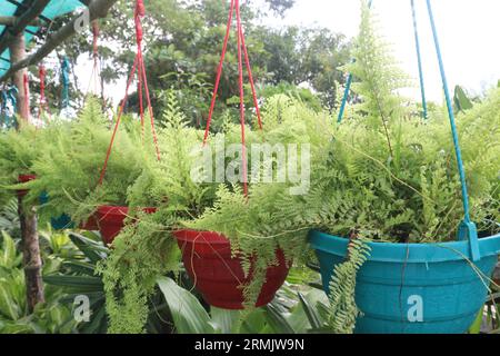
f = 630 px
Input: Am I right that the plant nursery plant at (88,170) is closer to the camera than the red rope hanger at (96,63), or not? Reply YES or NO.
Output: YES
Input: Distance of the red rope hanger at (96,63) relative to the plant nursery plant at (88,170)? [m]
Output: 0.8 m
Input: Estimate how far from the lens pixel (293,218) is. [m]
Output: 1.6 m
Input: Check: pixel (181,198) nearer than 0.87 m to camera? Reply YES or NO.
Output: NO
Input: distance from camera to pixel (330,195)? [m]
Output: 1.6 m
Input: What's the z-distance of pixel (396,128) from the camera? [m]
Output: 1.6 m
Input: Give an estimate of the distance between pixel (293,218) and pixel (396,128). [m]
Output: 0.3 m
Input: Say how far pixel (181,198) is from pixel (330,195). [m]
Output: 0.4 m
